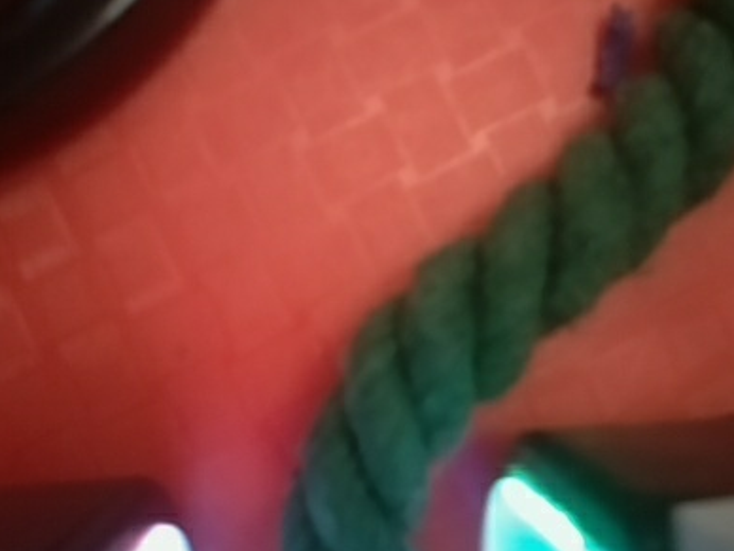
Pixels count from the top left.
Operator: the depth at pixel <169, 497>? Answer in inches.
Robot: approximately 2 in
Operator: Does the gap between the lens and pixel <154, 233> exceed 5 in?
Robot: no
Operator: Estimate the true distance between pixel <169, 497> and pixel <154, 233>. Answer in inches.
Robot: approximately 1 in
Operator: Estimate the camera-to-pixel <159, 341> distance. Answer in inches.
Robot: approximately 2 in
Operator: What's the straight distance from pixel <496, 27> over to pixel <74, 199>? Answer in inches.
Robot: approximately 2 in
